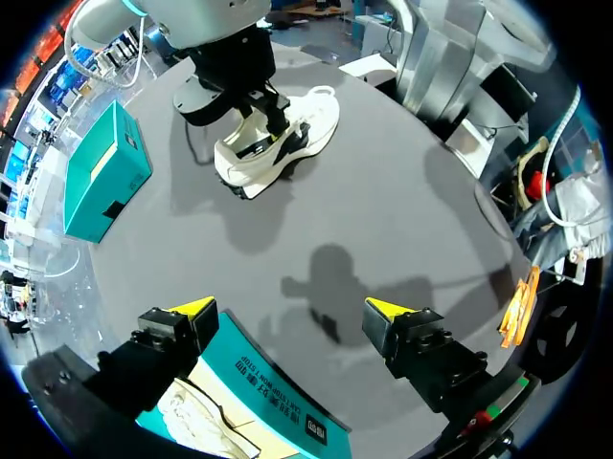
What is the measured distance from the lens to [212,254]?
1.162 ft

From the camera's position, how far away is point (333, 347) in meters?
0.302

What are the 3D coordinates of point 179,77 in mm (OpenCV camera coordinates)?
(-483, -605, 529)

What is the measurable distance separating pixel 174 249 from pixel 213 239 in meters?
0.097

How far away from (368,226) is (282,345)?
0.260 m

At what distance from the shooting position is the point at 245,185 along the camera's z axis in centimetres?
34.8

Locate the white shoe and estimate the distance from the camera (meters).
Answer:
(285, 137), 0.307 meters

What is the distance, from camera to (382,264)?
13.01 inches

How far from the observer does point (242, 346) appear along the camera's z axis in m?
0.281

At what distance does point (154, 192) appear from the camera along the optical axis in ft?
1.309

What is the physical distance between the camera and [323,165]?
38.2 centimetres

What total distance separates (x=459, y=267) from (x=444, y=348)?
38.2 cm

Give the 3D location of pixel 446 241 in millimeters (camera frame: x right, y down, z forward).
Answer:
(293, 25, 329)

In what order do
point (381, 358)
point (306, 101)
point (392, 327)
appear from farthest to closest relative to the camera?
1. point (306, 101)
2. point (381, 358)
3. point (392, 327)

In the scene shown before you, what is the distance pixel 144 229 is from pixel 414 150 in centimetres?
65.2

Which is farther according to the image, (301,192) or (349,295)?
(301,192)

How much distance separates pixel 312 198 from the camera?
1.204 ft

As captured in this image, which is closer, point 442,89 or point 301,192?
point 301,192

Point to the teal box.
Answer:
[102,182]
